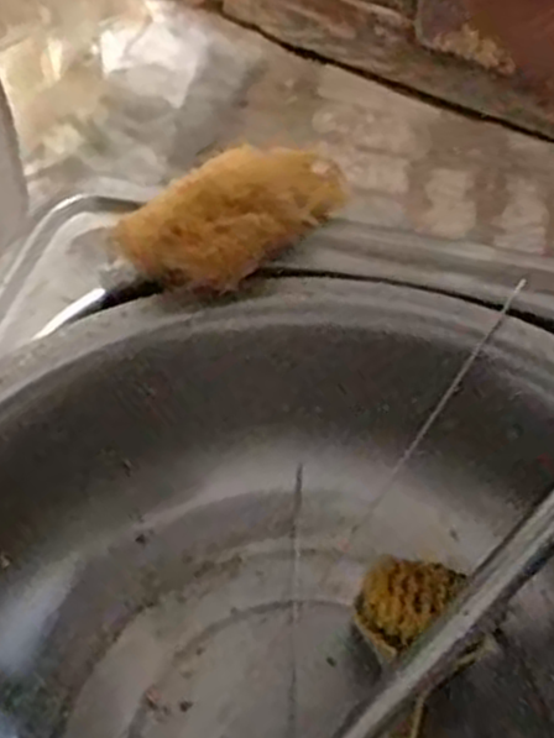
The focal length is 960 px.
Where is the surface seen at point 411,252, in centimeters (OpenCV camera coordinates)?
(6.4, -5.5, 45.8)

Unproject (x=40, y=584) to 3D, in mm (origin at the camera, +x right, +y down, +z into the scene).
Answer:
(-102, 93, 415)

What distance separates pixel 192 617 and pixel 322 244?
0.182m

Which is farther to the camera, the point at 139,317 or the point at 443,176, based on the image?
the point at 443,176

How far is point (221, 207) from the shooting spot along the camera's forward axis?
417 millimetres

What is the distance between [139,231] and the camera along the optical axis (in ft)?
1.345

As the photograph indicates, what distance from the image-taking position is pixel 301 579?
43.9 cm

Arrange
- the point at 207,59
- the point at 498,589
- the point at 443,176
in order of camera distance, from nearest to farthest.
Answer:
the point at 498,589 → the point at 443,176 → the point at 207,59

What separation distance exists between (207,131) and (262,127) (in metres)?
0.097

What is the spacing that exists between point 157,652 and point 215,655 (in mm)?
26

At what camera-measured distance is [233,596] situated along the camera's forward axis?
437mm

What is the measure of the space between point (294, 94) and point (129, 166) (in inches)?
13.98

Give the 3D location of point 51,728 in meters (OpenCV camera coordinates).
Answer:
(-0.093, 0.148, 0.395)

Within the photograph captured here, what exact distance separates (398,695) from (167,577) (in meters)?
0.127

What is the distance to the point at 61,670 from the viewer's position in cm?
40.9

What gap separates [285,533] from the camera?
1.477 ft

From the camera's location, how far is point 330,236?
1.512ft

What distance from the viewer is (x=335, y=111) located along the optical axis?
1.710m

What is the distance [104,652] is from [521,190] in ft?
4.138

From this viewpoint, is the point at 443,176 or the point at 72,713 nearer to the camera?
the point at 72,713

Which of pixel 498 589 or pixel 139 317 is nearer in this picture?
pixel 498 589

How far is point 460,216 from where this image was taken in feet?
4.937

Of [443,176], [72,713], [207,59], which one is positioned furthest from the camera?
[207,59]
